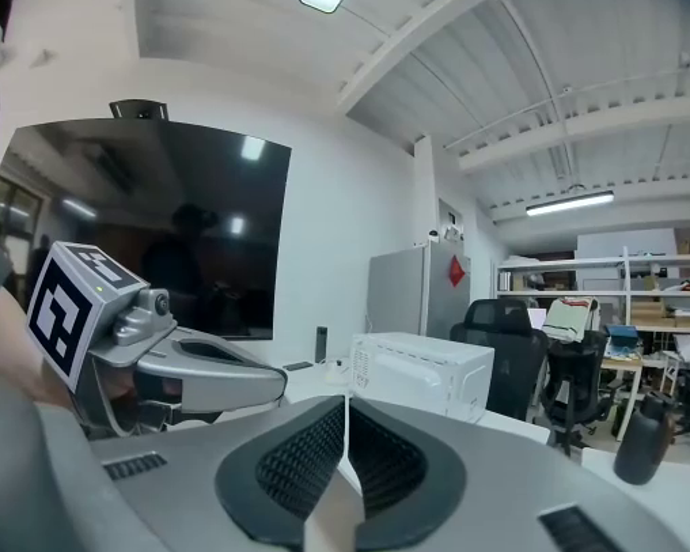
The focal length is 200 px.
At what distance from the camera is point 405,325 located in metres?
1.15

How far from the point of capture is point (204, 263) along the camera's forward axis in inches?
21.42

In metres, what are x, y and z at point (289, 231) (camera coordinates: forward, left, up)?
(1.223, 0.333, 0.270)

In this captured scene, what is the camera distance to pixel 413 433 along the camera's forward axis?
5.9 centimetres

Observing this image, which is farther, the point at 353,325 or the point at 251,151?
the point at 353,325

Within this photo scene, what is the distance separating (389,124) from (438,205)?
0.94m

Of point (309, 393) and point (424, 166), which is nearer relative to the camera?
point (309, 393)

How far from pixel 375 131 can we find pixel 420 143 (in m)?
0.53

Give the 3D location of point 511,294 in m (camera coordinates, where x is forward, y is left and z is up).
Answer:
(2.490, -2.426, -0.224)

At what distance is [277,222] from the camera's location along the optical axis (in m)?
0.67

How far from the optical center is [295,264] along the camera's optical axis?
1.23m

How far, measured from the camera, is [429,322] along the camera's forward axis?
103.0cm

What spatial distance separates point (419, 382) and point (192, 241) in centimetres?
75.5

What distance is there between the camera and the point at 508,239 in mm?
3008

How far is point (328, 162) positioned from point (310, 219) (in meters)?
0.48

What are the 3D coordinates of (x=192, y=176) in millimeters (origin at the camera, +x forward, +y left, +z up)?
(526, 469, 317)

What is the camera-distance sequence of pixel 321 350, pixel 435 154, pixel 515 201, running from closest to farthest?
pixel 321 350 < pixel 435 154 < pixel 515 201

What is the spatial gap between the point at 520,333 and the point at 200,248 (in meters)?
1.37

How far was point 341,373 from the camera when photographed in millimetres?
942

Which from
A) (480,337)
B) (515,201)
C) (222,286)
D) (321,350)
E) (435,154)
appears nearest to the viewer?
(222,286)

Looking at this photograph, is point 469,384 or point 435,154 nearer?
point 469,384

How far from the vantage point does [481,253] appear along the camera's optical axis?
263.0cm

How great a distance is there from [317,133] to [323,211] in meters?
0.62
